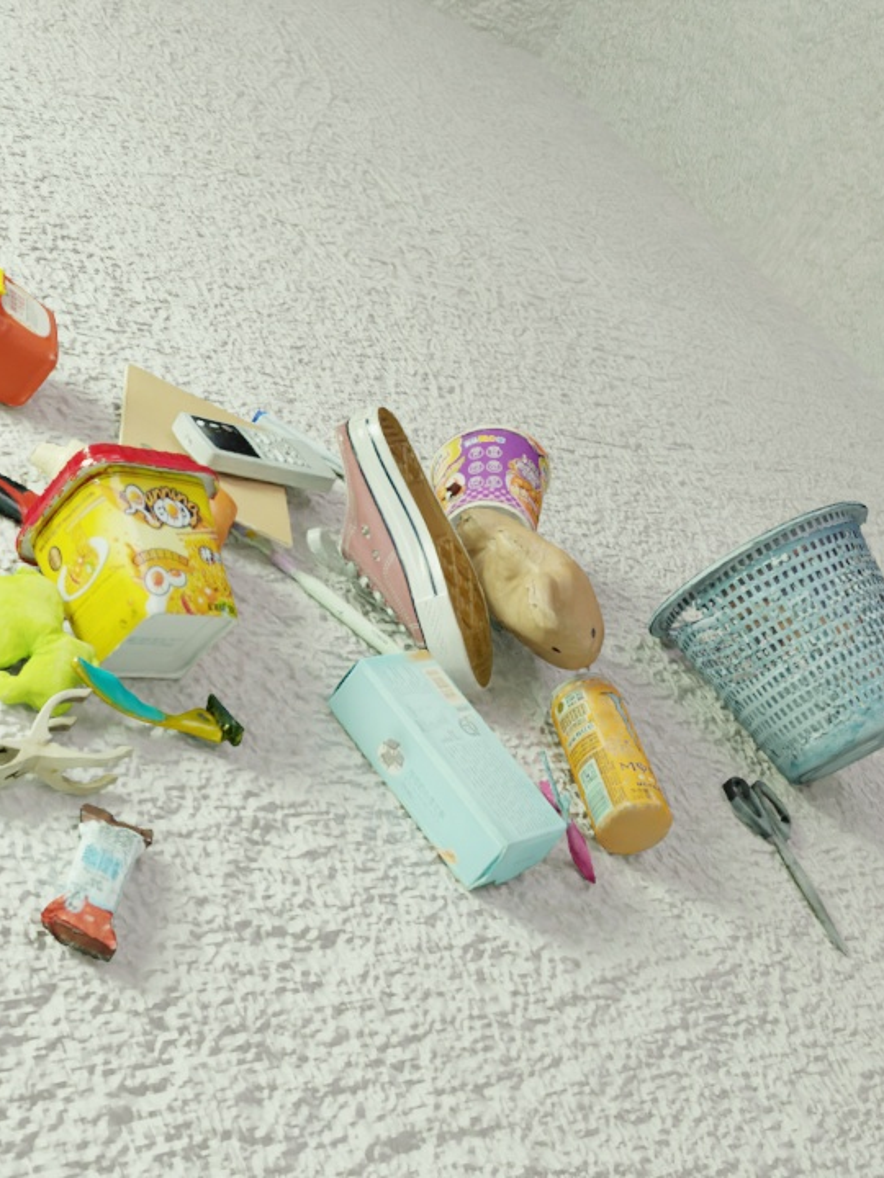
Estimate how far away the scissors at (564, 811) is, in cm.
104.0
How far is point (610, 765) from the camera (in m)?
1.125
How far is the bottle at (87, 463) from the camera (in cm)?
107.1
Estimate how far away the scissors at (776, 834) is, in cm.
124.2
